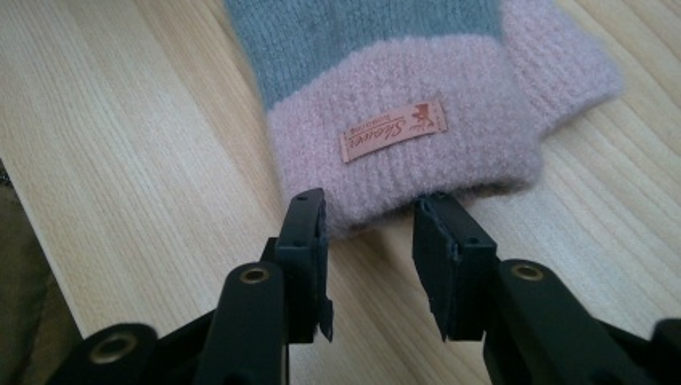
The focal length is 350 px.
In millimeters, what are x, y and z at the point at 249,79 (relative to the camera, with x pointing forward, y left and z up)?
(146, 38, 47)

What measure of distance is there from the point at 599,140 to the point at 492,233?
5.5 cm

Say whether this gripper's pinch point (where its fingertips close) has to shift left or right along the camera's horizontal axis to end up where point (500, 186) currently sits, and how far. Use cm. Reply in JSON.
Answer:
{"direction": "right", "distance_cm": 4.2}

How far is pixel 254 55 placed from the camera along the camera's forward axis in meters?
0.14

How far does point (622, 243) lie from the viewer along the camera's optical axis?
0.12 m

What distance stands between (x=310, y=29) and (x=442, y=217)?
0.10m

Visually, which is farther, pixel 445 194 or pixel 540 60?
pixel 540 60

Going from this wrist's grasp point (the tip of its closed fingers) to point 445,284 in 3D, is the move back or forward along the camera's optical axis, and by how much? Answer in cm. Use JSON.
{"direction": "back", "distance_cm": 3.7}

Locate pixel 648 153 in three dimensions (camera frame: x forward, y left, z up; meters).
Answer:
(0.127, -0.113, 0.014)

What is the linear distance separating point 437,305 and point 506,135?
56 mm

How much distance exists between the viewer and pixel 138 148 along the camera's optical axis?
0.14 meters

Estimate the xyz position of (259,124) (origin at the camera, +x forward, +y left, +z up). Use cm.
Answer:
(14.1, 3.2, 2.7)

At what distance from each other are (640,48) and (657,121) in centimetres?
3.0

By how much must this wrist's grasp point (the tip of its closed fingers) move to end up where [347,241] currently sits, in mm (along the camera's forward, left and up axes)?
(15, 6, -11)

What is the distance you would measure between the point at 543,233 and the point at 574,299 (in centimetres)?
7.2

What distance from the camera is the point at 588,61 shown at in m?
0.12

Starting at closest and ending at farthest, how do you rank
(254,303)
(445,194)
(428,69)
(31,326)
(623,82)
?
(254,303)
(445,194)
(428,69)
(623,82)
(31,326)

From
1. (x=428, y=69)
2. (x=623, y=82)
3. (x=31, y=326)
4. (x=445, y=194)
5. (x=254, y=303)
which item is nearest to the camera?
(x=254, y=303)

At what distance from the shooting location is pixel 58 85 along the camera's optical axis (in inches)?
6.01

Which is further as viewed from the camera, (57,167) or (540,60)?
(57,167)

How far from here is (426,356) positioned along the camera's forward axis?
11.8cm

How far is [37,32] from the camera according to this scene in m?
0.16

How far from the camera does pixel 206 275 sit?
129 millimetres

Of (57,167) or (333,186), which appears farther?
(57,167)

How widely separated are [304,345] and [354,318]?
0.065ft

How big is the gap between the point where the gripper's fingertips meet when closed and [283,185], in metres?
0.03

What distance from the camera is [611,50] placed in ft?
0.45
